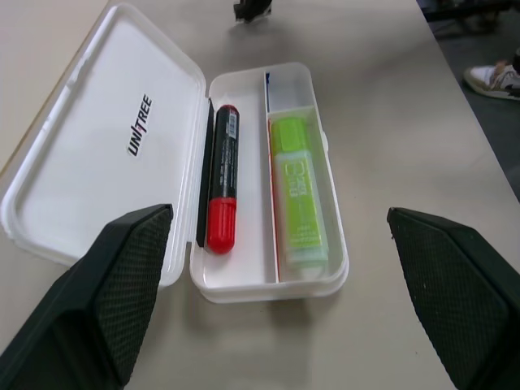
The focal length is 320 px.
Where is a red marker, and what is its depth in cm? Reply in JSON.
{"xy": [224, 164], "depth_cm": 20.8}
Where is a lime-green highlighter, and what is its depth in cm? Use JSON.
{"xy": [301, 227], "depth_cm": 17.5}
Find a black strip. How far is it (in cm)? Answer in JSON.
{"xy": [206, 162], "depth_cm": 22.0}
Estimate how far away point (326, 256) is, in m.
0.17
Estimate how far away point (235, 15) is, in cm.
36.9
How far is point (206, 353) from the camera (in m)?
0.16
